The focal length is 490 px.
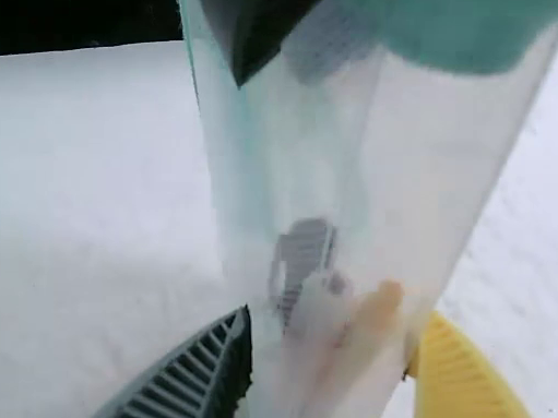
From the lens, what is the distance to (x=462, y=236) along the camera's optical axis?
33.8cm

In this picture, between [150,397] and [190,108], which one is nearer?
[150,397]

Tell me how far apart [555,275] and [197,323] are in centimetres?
22.4

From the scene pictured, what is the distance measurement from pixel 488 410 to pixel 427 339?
0.026m

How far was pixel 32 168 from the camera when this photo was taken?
33.9 cm

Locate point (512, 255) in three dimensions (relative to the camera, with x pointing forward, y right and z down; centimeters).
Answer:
(31.9, 15.1, 3.0)

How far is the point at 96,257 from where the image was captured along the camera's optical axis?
293 mm

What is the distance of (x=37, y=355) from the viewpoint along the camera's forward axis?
0.247 m

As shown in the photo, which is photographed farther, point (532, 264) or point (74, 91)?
point (74, 91)

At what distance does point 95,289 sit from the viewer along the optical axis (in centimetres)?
27.7

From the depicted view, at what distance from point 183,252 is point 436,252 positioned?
6.30 inches

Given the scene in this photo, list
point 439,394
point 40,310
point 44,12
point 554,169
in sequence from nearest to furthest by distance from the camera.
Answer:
1. point 439,394
2. point 40,310
3. point 554,169
4. point 44,12

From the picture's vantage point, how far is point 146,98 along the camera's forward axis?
0.405m

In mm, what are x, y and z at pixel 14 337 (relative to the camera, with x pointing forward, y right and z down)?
(253, -136, 66)

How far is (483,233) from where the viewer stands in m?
0.332

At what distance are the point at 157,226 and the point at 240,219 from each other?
5.3cm

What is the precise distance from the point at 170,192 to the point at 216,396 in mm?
248

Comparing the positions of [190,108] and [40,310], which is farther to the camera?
[190,108]

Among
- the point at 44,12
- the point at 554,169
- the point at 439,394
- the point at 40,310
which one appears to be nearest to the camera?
the point at 439,394

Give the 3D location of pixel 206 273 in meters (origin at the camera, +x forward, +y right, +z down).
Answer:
(0.290, -0.043, 0.038)

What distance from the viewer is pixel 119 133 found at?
0.372 meters

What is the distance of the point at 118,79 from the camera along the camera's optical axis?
0.421 metres

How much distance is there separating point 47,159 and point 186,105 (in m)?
0.115
